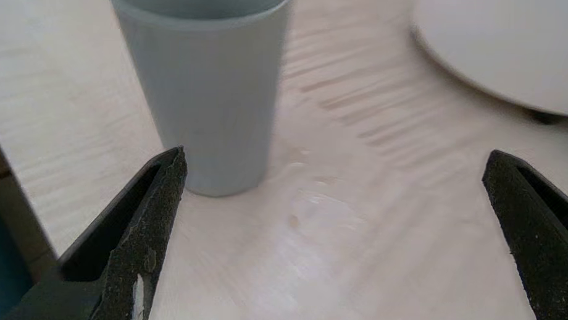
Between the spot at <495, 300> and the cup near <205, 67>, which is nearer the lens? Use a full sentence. Of the cup near <205, 67> and the spot at <495, 300>, the camera is closer to the cup near <205, 67>.
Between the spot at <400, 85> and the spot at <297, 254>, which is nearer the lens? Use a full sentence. Of the spot at <297, 254> and the spot at <400, 85>, the camera is closer to the spot at <297, 254>.
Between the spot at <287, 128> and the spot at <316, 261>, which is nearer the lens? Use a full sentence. Of the spot at <316, 261> and the spot at <287, 128>, the camera is closer to the spot at <316, 261>.
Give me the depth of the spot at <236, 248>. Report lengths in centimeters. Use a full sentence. The range from the camera to the spot at <236, 248> is 20.7 centimetres.
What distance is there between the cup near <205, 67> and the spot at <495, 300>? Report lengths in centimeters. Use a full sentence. The 3D distance between the cup near <205, 67> and the spot at <495, 300> comes to 17.7 centimetres.
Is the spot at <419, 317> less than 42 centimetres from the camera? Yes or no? yes
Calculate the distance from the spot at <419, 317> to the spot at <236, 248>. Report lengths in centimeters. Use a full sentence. As the crow flies, the spot at <419, 317> to the spot at <236, 248> is 9.7 centimetres.
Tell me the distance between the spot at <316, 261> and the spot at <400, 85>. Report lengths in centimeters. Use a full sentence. Measured in 3D, the distance from the spot at <316, 261> to the spot at <400, 85> is 17.5 centimetres.
